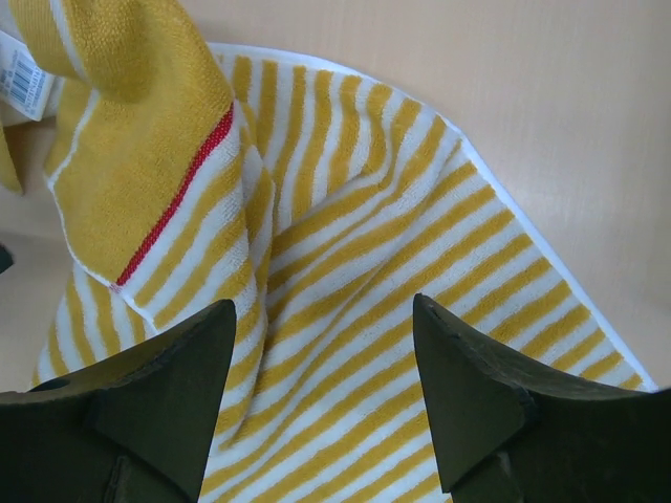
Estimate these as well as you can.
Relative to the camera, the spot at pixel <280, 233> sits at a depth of 22.1 cm.
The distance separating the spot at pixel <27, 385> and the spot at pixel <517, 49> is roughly 33.6 cm.
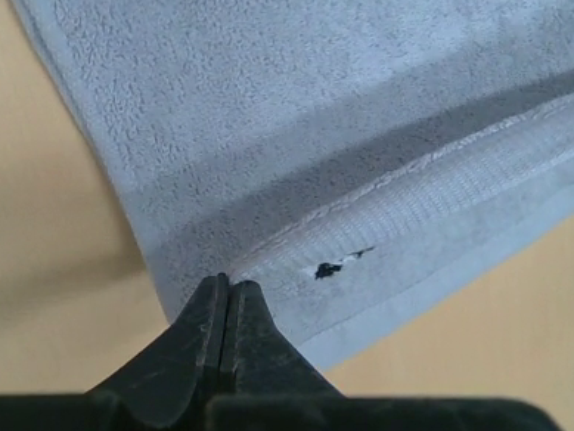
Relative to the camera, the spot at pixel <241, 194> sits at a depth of 18.2 cm.
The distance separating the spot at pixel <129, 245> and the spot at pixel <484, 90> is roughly 13.7 cm.
